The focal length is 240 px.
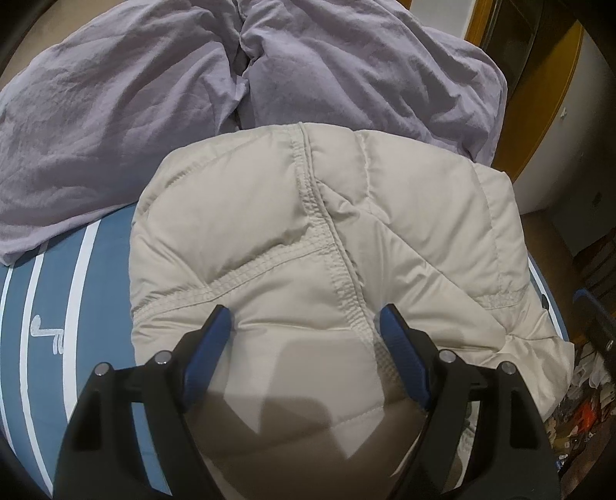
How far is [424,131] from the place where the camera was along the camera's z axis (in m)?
0.33

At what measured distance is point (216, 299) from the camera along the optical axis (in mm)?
117

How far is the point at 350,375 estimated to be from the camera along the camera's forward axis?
100 millimetres

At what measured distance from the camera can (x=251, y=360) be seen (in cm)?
10.4

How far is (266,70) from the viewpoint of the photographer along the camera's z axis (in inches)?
9.11

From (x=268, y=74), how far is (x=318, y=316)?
28.8 centimetres

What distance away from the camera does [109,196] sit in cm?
24.7

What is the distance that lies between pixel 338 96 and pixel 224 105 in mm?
151

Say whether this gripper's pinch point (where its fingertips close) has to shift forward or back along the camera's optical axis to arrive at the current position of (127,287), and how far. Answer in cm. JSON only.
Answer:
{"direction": "forward", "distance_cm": 8.1}

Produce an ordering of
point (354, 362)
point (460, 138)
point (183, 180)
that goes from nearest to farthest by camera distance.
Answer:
point (354, 362), point (183, 180), point (460, 138)

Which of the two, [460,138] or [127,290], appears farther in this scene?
[460,138]

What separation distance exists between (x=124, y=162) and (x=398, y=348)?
35.1cm

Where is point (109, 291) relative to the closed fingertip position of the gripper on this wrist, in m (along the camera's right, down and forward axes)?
(-0.232, 0.014, 0.073)

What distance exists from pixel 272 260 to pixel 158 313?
2.88 inches

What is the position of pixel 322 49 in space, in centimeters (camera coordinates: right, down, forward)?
(2.0, -26.4, 22.4)

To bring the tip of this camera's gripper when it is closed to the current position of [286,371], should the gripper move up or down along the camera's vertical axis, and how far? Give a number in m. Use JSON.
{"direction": "down", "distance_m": 0.023}

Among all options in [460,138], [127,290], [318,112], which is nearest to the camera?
[127,290]

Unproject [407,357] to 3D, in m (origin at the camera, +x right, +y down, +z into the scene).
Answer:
(0.039, 0.042, 0.080)

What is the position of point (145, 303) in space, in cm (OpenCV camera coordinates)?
(-9.5, 3.1, 11.4)

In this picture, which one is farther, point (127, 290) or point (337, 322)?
point (127, 290)

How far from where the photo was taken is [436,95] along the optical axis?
0.932 ft

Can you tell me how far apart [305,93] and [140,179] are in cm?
25.2

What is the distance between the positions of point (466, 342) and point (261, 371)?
0.11 meters

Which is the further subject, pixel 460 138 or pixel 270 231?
pixel 460 138

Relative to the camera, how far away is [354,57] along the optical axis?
0.23m

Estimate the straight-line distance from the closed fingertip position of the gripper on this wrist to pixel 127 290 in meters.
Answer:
0.22

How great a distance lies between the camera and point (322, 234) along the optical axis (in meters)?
0.12
